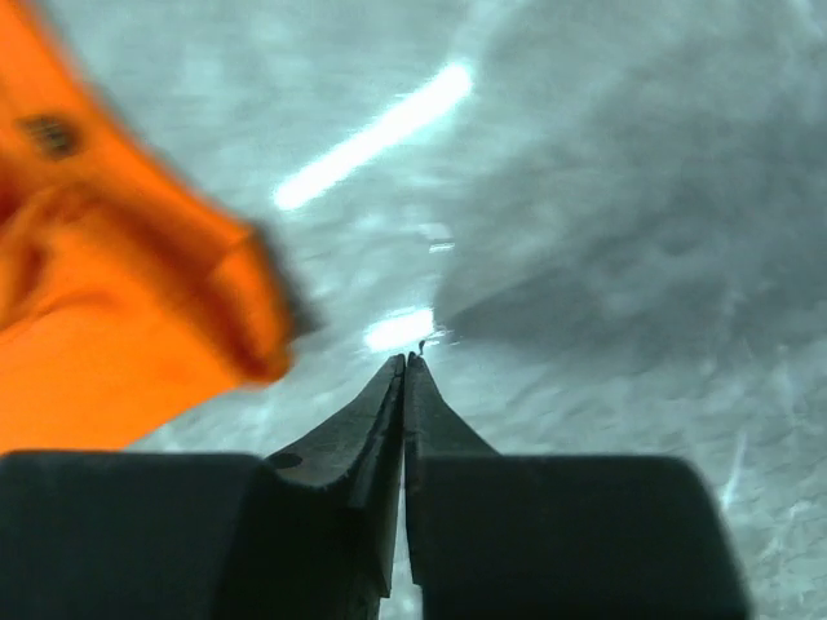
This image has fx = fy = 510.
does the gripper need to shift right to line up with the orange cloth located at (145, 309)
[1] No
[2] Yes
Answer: [1] No
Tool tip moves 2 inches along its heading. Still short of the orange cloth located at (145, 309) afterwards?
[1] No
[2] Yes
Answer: [1] No
